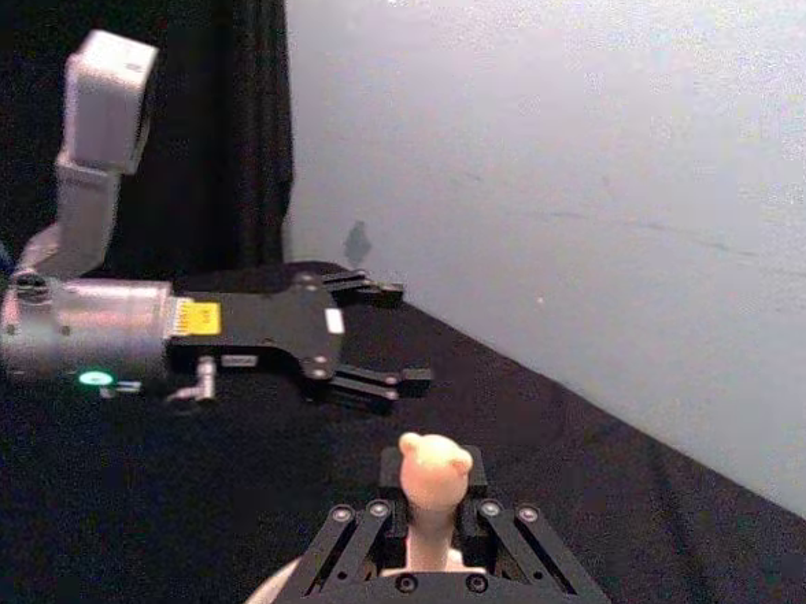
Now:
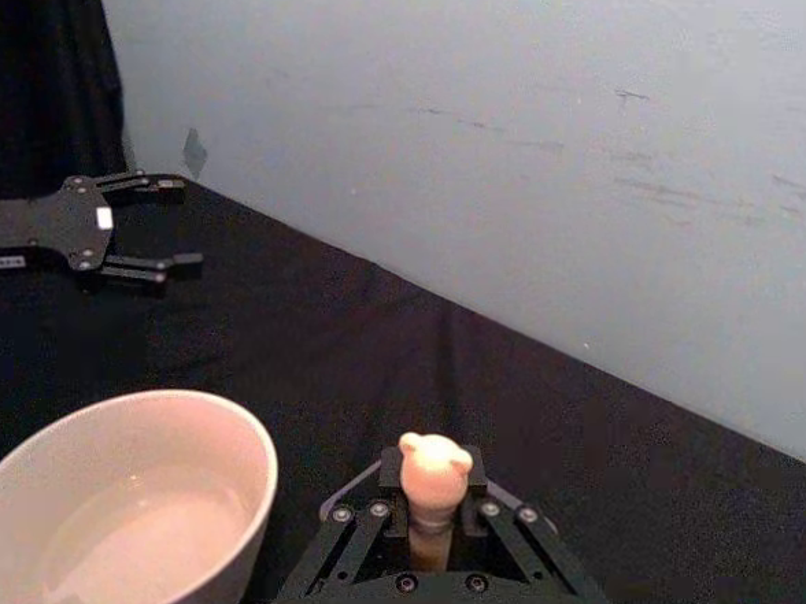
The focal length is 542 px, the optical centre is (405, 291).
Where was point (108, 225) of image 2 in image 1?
[339, 329]
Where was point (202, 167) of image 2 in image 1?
[363, 259]
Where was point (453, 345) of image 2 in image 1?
[676, 498]
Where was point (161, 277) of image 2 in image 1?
[392, 393]
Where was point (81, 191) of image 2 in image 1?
[311, 289]
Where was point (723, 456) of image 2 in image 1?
out of view
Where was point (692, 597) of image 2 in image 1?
out of view
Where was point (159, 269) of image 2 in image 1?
[389, 384]
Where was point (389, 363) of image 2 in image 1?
[607, 513]
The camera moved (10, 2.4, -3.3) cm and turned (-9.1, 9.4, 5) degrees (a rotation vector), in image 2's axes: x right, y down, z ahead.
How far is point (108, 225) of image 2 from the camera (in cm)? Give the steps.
In image 1: (339, 329)
Lens distortion: small
With the camera's turn undone = (339, 329) rotated by (9.1, -9.4, -5) degrees = (246, 252)
Shift in x = 246 - 108 = 138 px
Pixels from centre = 246 - 405 = -159 px
Depth = (focal length * move right - pixels from centre * move ahead) / shift = (542 * 10 - (-159) * (-3.3)) / 138 = (5420 - 524.7) / 138 = 4895.3 / 138 = 35.5 cm
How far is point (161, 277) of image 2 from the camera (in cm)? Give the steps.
In image 1: (392, 393)
Lens distortion: small
With the camera's turn undone = (392, 393) rotated by (9.1, -9.4, -5) degrees = (308, 311)
Shift in x = 308 - 161 = 147 px
Pixels from centre = 308 - 405 = -97 px
Depth = (focal length * move right - pixels from centre * move ahead) / shift = (542 * 10 - (-97) * (-3.3)) / 147 = (5420 - 320.1) / 147 = 5099.9 / 147 = 34.7 cm
